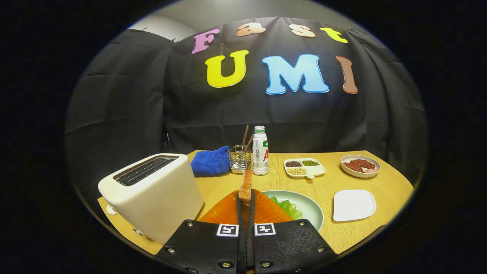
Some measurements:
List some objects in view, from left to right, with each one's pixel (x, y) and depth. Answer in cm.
colorful letter sign: [215, 79]; 68.8 cm
blue cloth: [217, 162]; 46.1 cm
metal wire basket: [240, 161]; 47.1 cm
white bottle: [260, 147]; 42.7 cm
colorful letter sign: [306, 66]; 51.8 cm
light green plate: [311, 211]; 21.5 cm
white divided plate: [312, 171]; 42.1 cm

